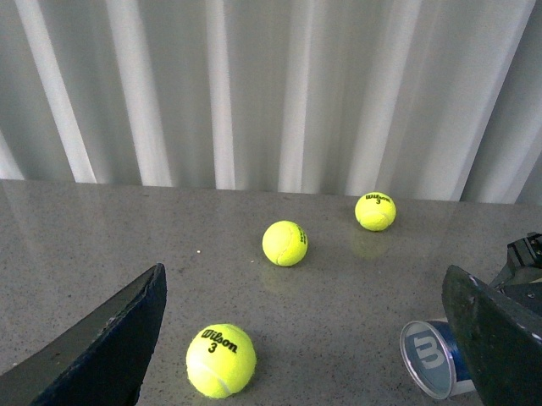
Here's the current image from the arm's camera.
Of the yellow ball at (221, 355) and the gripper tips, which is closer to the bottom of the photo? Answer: The yellow ball at (221, 355)
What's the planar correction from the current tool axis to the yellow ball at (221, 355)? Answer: 5 cm left, then 21 cm down
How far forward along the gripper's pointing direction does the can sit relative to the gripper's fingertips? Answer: About 14 cm
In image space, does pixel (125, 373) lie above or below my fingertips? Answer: Below
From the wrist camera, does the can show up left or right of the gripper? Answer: Right
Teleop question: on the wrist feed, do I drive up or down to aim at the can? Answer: Down
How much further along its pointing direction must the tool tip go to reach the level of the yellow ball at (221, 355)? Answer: About 13 cm
